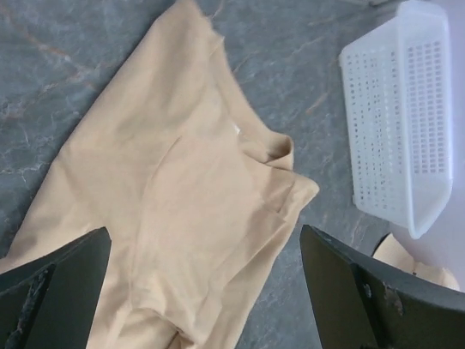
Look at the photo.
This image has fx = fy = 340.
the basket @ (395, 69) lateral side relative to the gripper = right
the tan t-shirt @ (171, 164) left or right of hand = left
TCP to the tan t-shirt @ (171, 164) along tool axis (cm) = 13
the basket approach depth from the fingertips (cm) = 34
